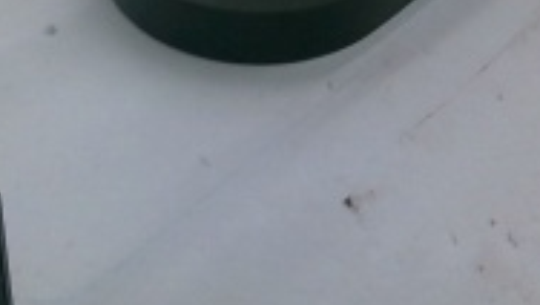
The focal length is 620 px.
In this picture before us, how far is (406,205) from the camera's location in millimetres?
232

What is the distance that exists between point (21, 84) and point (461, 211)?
18.3 centimetres

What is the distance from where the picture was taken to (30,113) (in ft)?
0.812

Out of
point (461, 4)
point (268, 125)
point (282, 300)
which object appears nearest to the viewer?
point (282, 300)

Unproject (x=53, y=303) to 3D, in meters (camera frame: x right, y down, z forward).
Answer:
(-0.072, 0.050, 0.198)

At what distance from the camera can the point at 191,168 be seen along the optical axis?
0.774 ft

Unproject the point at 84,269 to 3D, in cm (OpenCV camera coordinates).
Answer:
(-6.3, 4.0, 20.7)

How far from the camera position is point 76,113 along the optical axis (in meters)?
0.249

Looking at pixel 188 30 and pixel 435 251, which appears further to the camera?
pixel 188 30

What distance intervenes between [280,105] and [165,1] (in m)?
0.063

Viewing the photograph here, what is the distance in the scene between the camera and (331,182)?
23.6 cm

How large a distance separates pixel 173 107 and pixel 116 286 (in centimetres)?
8.2

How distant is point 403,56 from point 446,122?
40 millimetres

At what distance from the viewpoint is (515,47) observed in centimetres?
29.0

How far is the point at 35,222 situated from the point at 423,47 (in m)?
0.182

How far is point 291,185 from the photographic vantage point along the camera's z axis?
0.769ft

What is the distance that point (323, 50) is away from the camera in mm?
275

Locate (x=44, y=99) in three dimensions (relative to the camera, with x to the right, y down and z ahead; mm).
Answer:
(-94, -22, 253)

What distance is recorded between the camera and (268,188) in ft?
0.763

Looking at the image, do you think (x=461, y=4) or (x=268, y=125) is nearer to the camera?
(x=268, y=125)

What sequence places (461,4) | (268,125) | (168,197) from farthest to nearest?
(461,4), (268,125), (168,197)

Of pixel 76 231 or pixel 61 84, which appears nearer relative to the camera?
pixel 76 231

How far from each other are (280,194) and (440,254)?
0.199 feet
